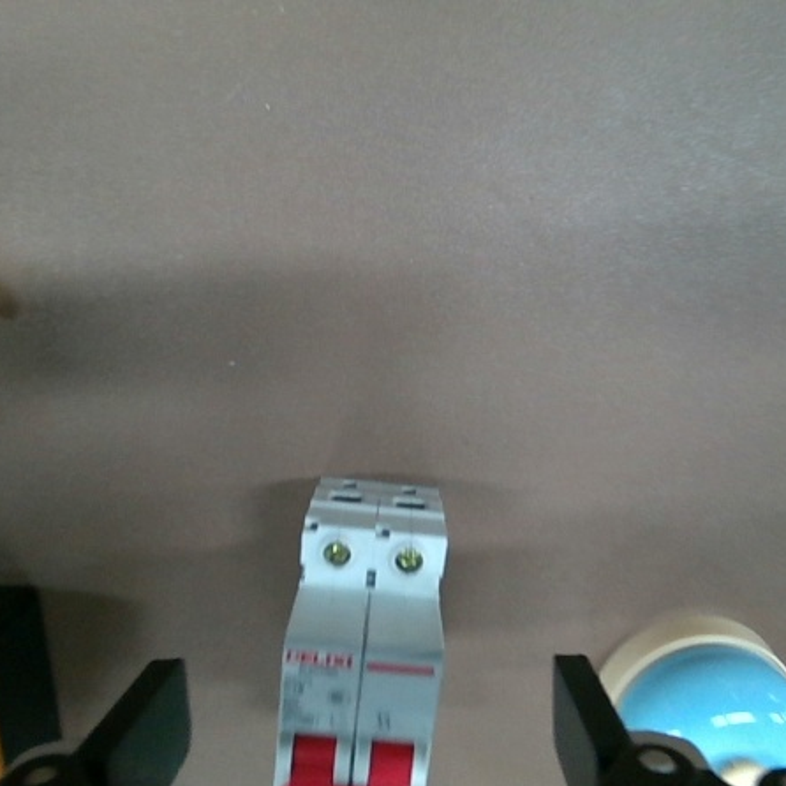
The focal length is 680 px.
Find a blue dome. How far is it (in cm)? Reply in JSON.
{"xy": [721, 697], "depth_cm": 19.2}
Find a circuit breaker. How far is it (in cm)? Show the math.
Location: (365, 679)
Edges: (284, 648), (442, 662)
Size in the image = √((442 - 284)² + (662 - 648)²) = 159 px
True size ≈ 3.5 cm
Distance = focal length · true size / size in the image = 680 · 3.5 / 159 = 15.0 cm
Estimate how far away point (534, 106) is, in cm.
17.8
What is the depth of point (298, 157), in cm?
18.1
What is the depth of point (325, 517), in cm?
17.4
